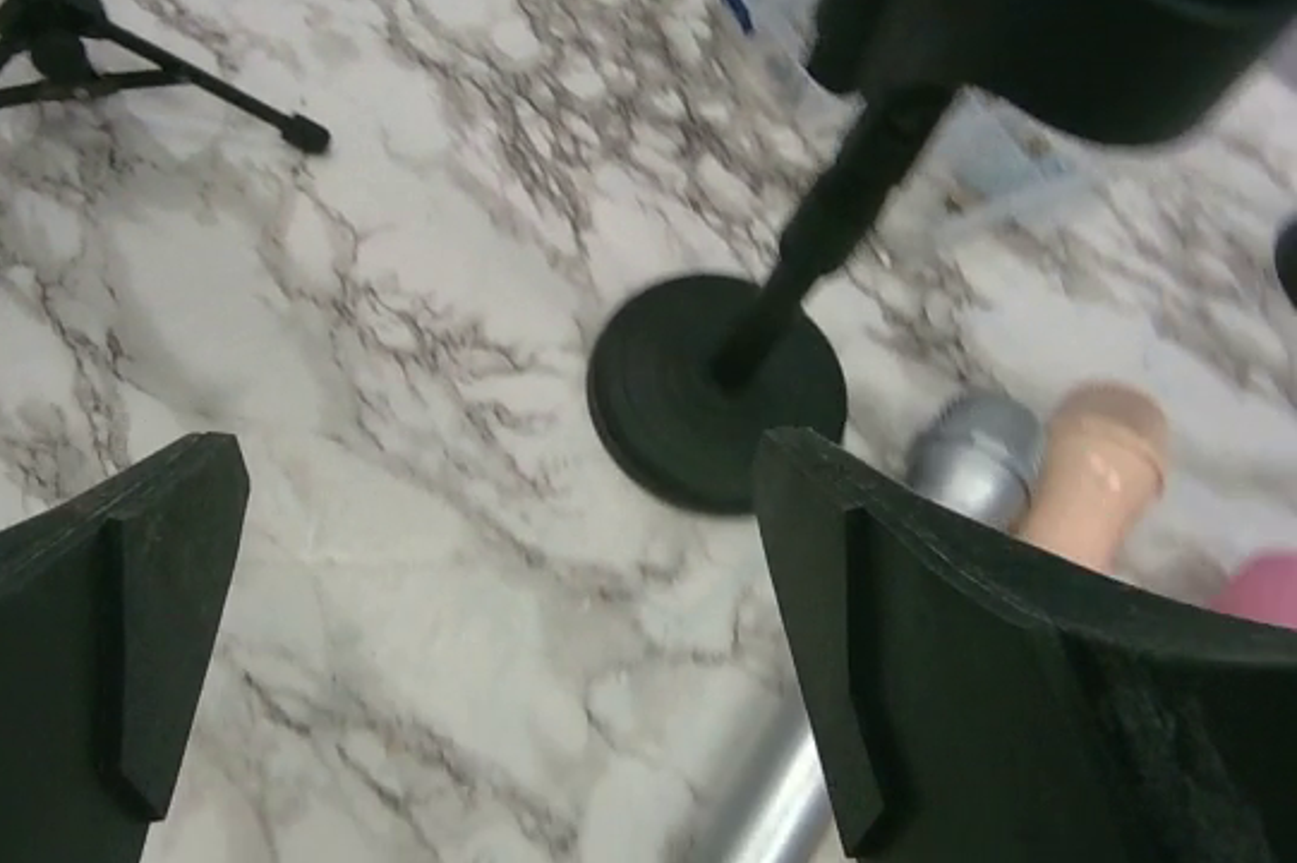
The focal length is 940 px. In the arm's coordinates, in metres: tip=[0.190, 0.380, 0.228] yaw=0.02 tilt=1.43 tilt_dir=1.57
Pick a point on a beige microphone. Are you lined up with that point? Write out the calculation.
Beige microphone: at (1108, 432)
Going straight down, the gripper lands at: (454, 707)
Error right in the picture ≈ 0.250 m
Error up in the picture ≈ 0.095 m
Picture right, in the arm's axes = (cos(yaw), sin(yaw)) = (cos(0.02), sin(0.02)) = (1.000, 0.020)
Picture up, in the arm's axes = (-sin(yaw), cos(yaw)) = (-0.020, 1.000)
Move = error right × picture right + error up × picture up = 0.250 × (1.000, 0.020) + 0.095 × (-0.020, 1.000) = (0.248, 0.100) m
Target = tip + move = (0.190, 0.380) + (0.248, 0.100) = (0.438, 0.480) m
Length of the move = √(0.248² + 0.100²) = 0.267 m
Lined up (within 0.02 m)? 0.267 ≥ 0.02, so no
